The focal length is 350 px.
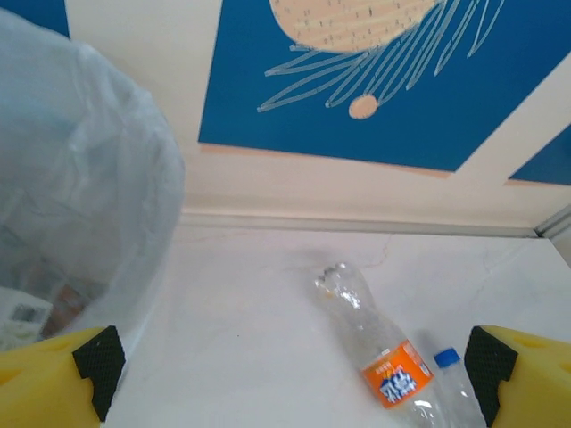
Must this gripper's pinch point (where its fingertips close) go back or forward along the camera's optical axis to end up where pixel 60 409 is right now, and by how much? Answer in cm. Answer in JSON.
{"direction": "back", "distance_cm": 2.2}

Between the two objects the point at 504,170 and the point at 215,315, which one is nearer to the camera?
the point at 215,315

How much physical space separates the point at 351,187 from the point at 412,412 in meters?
0.315

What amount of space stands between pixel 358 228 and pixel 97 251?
41.2 cm

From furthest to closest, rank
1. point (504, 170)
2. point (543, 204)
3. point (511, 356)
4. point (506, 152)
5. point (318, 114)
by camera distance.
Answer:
point (543, 204) > point (504, 170) > point (506, 152) > point (318, 114) > point (511, 356)

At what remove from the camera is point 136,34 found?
0.315 metres

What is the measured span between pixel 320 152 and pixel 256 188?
108 mm

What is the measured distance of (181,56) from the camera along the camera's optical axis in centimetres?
33.9

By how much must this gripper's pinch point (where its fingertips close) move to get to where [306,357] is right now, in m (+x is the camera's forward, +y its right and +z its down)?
(0.345, 0.024, 0.145)

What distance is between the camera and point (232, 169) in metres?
0.476

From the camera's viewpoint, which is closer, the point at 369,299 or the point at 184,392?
the point at 184,392

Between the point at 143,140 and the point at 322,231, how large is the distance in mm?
403

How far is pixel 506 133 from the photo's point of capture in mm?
520

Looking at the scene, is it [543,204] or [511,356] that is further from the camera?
[543,204]

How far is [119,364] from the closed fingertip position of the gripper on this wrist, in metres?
0.047

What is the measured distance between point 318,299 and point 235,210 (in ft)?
0.602

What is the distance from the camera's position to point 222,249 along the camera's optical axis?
497mm

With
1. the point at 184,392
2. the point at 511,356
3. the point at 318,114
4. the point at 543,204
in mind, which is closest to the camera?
the point at 511,356

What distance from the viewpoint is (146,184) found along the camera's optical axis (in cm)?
19.9

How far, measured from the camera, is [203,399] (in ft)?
1.224

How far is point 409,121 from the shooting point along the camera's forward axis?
1.524 feet

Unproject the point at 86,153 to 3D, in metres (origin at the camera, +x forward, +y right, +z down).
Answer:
(0.255, -0.147, -0.044)

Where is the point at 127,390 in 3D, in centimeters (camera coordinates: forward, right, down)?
(35.6, -16.3, 18.1)

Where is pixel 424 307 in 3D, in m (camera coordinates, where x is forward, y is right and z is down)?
(0.546, 0.216, 0.147)

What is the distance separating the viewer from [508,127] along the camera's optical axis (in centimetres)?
51.0

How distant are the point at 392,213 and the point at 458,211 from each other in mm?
148

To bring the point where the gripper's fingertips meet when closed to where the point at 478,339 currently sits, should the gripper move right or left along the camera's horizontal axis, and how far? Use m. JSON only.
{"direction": "right", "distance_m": 0.047}
